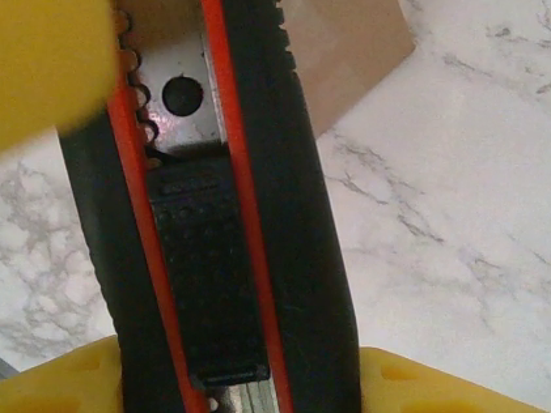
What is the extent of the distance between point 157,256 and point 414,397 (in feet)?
0.133

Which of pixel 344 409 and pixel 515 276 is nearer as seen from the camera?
pixel 344 409

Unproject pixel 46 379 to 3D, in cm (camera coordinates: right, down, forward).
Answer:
(-3.4, 2.6, 7.5)

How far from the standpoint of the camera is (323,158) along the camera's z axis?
1.126 ft

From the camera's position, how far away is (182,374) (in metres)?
0.077

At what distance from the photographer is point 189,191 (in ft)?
0.226

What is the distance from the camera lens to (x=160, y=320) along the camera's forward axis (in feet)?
0.244

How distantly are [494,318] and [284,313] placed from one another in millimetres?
250

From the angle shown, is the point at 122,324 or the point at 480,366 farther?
the point at 480,366

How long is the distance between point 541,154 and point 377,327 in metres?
0.135

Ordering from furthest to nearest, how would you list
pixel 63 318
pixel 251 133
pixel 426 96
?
pixel 63 318, pixel 426 96, pixel 251 133

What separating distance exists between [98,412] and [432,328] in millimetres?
263

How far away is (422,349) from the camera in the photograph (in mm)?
302

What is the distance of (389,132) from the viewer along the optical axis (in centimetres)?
33.0

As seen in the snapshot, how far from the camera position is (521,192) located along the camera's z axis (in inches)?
11.64

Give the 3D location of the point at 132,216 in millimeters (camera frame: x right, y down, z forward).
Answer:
(-20, 1, 70)

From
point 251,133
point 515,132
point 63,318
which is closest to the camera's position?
point 251,133

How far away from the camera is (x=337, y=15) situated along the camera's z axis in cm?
25.1

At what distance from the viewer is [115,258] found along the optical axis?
72 millimetres

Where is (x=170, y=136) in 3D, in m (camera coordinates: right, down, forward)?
(-0.014, -0.010, 0.069)

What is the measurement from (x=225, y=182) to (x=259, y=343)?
2.4 cm

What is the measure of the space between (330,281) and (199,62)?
0.035 meters
